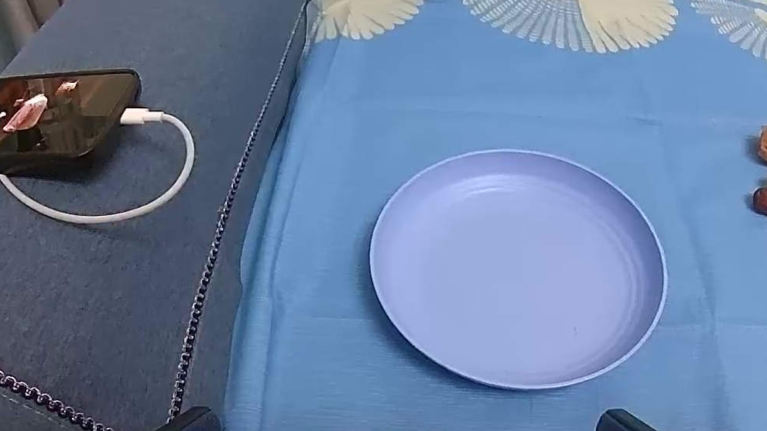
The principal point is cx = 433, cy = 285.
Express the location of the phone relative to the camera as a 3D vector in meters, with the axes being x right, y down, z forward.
(-0.206, -0.080, 0.254)

